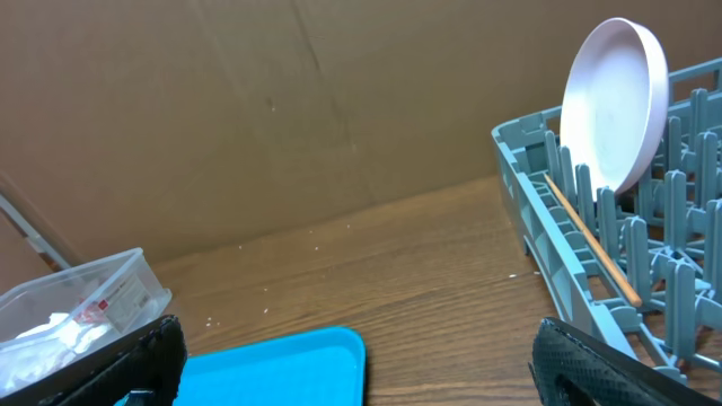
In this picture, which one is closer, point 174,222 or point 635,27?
point 635,27

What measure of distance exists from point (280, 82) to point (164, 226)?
1.351ft

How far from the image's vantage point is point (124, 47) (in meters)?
0.60

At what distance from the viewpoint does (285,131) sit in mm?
629

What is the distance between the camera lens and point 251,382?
0.40m

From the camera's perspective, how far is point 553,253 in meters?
0.28

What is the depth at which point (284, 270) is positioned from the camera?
592mm

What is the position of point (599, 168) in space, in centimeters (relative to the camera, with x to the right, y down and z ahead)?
(26.6, -3.6, 40.0)

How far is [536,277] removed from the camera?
1.257 feet

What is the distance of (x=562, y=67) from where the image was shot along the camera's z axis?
1.725 ft

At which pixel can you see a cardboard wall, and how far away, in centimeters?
(226, 102), 61.8 centimeters

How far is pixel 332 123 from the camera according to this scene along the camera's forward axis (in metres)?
0.61

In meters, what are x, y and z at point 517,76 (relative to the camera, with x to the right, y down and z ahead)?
(0.236, -0.186, 0.539)

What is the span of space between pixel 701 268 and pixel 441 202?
0.34m

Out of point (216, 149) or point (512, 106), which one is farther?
point (216, 149)

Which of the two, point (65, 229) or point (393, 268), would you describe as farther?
point (65, 229)

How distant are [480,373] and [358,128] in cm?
41.4

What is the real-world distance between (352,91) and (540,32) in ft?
0.93
